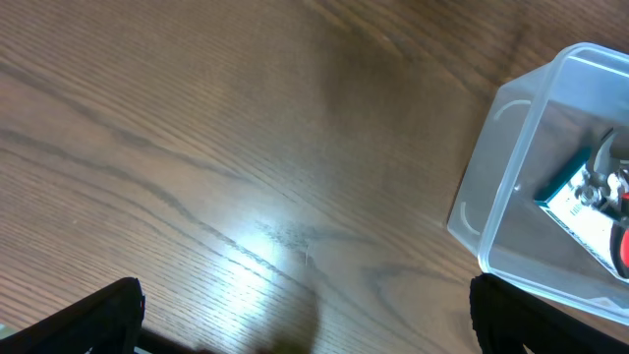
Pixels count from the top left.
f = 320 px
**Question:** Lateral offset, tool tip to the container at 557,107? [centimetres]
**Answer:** right by 24.6 centimeters

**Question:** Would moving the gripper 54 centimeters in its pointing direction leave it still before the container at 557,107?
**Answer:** no

